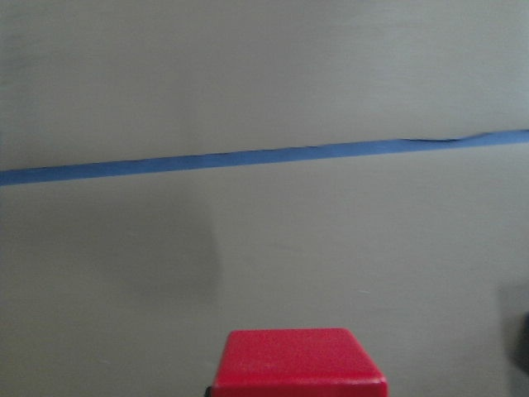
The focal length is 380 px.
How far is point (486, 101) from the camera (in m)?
0.283
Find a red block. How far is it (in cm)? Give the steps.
Pixel: (322, 361)
Endpoints: (221, 362), (373, 362)
Size in pixels = 373 - 221 = 152 px
Actual size ≈ 4.8 cm
Depth = focal length × actual size / size in pixels = 380 × 4.8 / 152 = 12.0 cm
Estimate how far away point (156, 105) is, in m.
0.265
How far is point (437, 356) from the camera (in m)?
0.264
